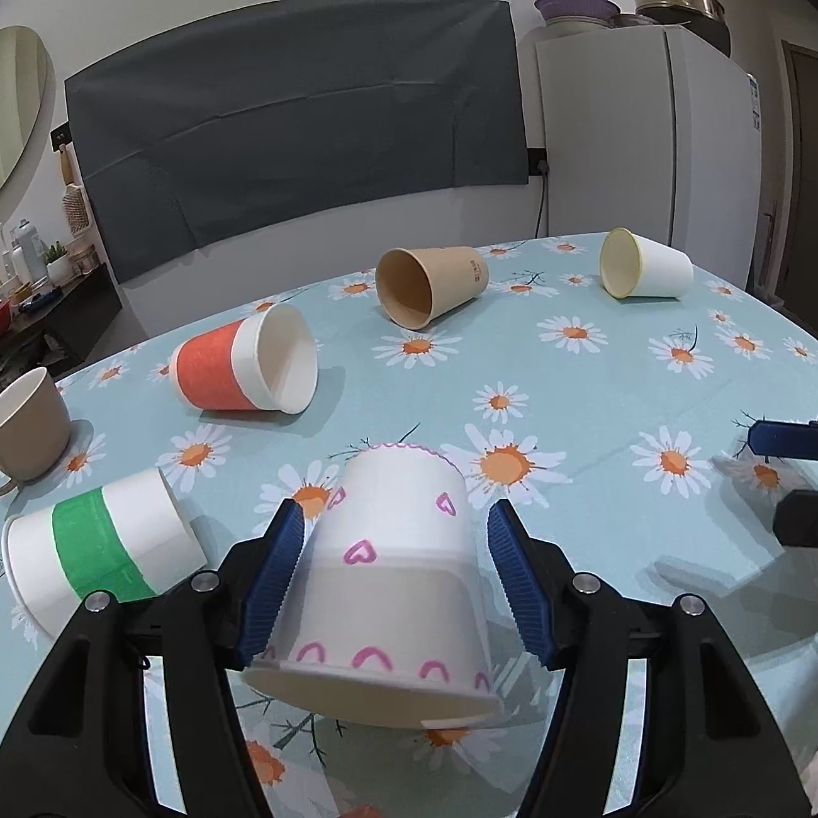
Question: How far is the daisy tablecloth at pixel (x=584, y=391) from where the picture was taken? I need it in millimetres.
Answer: 235mm

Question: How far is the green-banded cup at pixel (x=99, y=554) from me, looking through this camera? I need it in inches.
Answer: 4.5in

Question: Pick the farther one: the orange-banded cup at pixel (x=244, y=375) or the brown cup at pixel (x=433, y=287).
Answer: the brown cup

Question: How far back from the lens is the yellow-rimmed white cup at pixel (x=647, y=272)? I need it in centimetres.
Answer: 29.3cm

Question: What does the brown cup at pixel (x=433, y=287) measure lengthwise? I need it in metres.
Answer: 0.100m

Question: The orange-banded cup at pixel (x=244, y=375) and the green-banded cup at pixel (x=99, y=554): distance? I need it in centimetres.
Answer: 12.9cm

